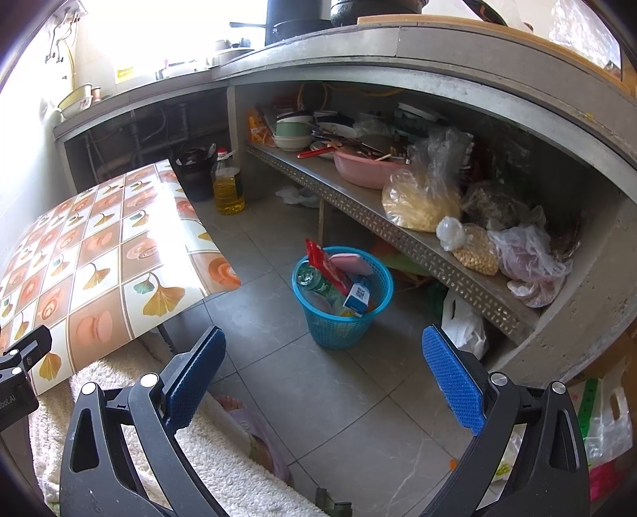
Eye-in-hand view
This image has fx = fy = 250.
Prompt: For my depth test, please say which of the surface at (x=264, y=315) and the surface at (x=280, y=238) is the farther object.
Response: The surface at (x=280, y=238) is more distant.

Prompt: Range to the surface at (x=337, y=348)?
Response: 26.3 in or so.

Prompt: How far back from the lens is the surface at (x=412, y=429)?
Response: 19.6 in from the camera.

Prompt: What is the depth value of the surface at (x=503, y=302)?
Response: Roughly 14.2 in from the viewpoint.

